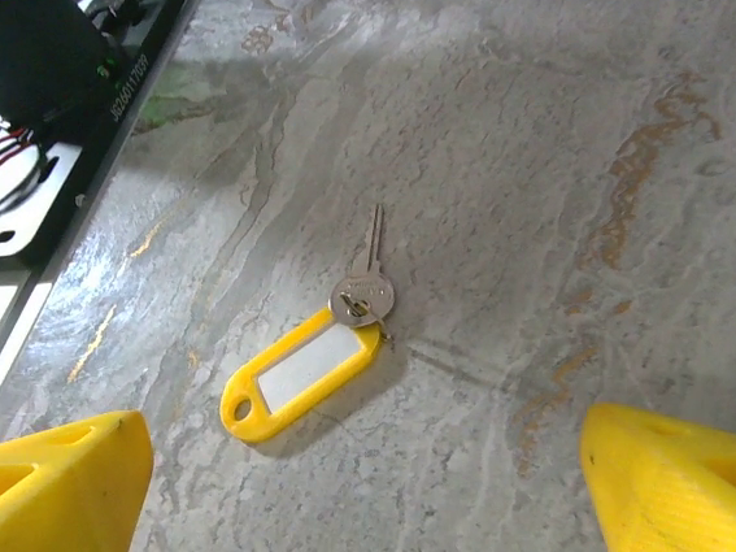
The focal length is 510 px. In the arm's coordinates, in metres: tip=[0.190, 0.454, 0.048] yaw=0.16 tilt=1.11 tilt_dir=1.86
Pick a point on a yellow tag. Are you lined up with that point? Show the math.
Yellow tag: at (301, 377)
Where the gripper would land if it went straight down: (399, 468)
Gap right in the picture ≈ -0.023 m
Gap up in the picture ≈ 0.024 m
Picture right, in the arm's axes = (cos(yaw), sin(yaw)) = (cos(0.16), sin(0.16)) = (0.987, 0.159)
Picture up, in the arm's axes = (-sin(yaw), cos(yaw)) = (-0.159, 0.987)
Move = gap right × picture right + gap up × picture up = -0.023 × (0.987, 0.159) + 0.024 × (-0.159, 0.987) = (-0.027, 0.020) m
Target = tip + move = (0.190, 0.454) + (-0.027, 0.020) = (0.163, 0.474) m
Distance to move = √((-0.027)² + 0.020²) = 0.034 m
Lined up (within 0.02 m)? 0.034 ≥ 0.02, so no
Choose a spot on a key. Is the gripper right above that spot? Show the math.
Key: at (362, 282)
Where the gripper would land if it went straight down: (399, 468)
Gap right in the picture ≈ -0.006 m
Gap up in the picture ≈ 0.049 m
Picture right, in the arm's axes = (cos(yaw), sin(yaw)) = (cos(0.16), sin(0.16)) = (0.987, 0.159)
Picture up, in the arm's axes = (-sin(yaw), cos(yaw)) = (-0.159, 0.987)
Move = gap right × picture right + gap up × picture up = -0.006 × (0.987, 0.159) + 0.049 × (-0.159, 0.987) = (-0.014, 0.047) m
Target = tip + move = (0.190, 0.454) + (-0.014, 0.047) = (0.176, 0.501) m
Distance to move = √((-0.014)² + 0.047²) = 0.049 m
Lined up (within 0.02 m)? 0.049 ≥ 0.02, so no
